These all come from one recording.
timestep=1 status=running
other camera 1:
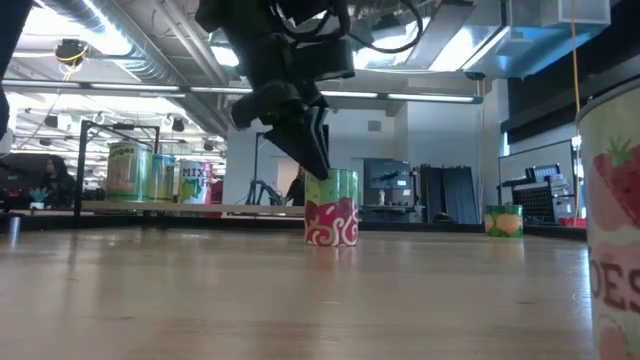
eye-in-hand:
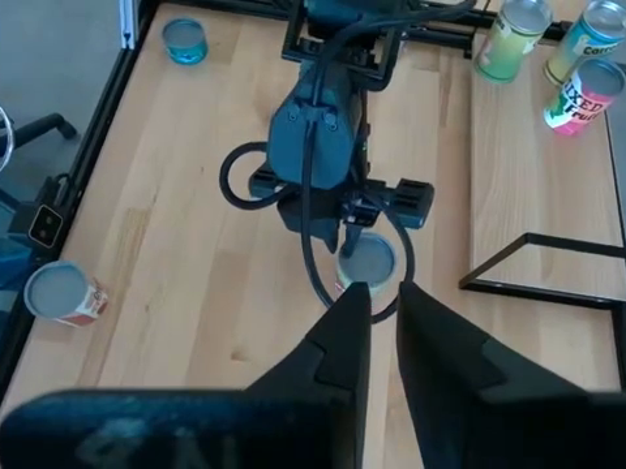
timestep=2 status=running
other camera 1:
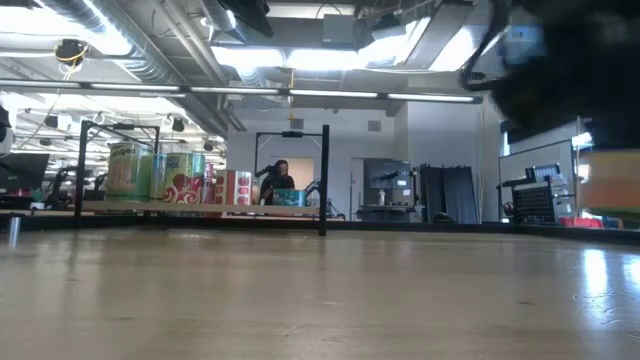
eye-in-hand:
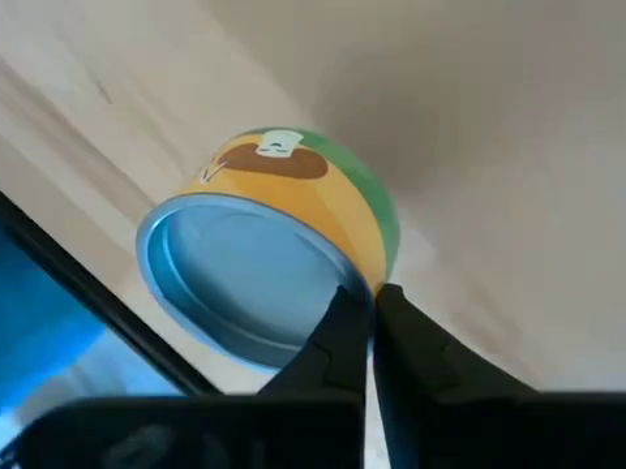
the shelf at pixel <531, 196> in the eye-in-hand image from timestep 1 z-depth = 54.9 cm.
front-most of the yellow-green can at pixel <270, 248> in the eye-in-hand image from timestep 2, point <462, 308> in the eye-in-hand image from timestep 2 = The yellow-green can at pixel <270, 248> in the eye-in-hand image from timestep 2.
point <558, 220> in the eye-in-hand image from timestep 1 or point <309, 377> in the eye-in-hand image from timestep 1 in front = Point <309, 377> in the eye-in-hand image from timestep 1.
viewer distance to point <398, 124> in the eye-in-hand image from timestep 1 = 63.6 cm.
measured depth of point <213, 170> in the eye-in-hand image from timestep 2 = 10.2 cm.
